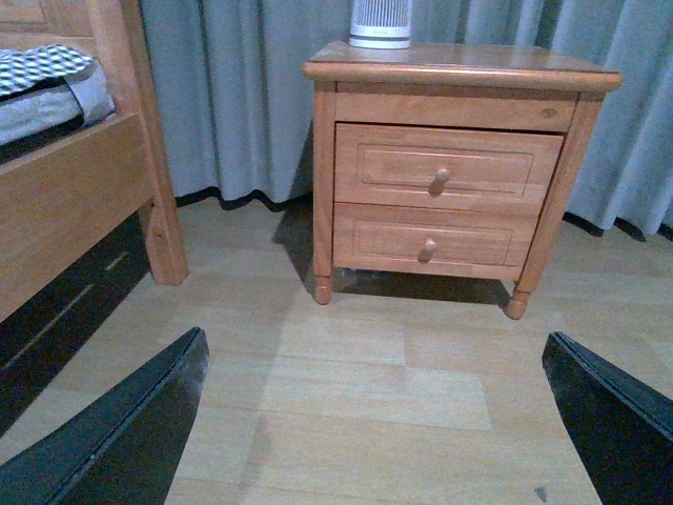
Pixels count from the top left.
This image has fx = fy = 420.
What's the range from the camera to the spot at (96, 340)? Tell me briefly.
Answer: Roughly 787 mm from the viewpoint.
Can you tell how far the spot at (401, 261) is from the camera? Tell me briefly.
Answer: Somewhere near 811 mm.
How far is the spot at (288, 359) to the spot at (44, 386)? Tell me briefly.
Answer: Around 404 mm.
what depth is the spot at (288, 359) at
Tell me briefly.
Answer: Estimated at 776 mm.
